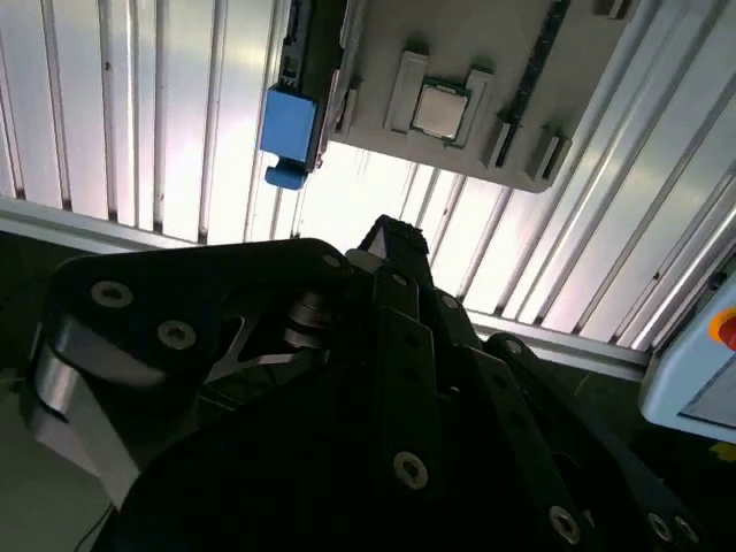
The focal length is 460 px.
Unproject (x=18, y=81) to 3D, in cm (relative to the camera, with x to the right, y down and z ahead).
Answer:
(-26.4, -14.7, 34.3)

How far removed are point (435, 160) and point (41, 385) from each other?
0.31 metres

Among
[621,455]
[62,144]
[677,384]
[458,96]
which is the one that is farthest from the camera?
[677,384]

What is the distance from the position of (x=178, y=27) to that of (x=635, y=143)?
0.35m

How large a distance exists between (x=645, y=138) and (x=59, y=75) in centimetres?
44.6

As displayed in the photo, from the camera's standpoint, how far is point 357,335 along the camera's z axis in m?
0.10

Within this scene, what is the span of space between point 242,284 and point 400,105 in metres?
0.27

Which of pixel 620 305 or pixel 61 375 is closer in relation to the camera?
pixel 61 375

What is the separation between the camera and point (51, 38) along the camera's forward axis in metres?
0.33

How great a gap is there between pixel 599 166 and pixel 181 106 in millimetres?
327

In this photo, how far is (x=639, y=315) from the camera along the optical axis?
42.5 cm

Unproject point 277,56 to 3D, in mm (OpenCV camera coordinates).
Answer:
(-63, -155, 325)

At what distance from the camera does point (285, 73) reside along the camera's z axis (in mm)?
186

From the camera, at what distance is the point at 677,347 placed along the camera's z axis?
15.54 inches

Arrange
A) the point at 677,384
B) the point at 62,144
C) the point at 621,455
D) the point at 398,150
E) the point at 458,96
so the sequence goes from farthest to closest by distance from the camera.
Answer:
the point at 677,384 → the point at 62,144 → the point at 398,150 → the point at 458,96 → the point at 621,455

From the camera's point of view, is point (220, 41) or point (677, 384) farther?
point (677, 384)

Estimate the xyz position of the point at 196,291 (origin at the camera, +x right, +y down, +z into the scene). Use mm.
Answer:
(-31, 3, 83)

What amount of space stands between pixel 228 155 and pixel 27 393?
0.31 meters

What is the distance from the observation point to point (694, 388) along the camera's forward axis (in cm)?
41.6

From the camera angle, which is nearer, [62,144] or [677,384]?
[62,144]

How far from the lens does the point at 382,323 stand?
0.310 ft

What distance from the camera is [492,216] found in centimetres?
38.2

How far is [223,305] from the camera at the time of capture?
0.09m
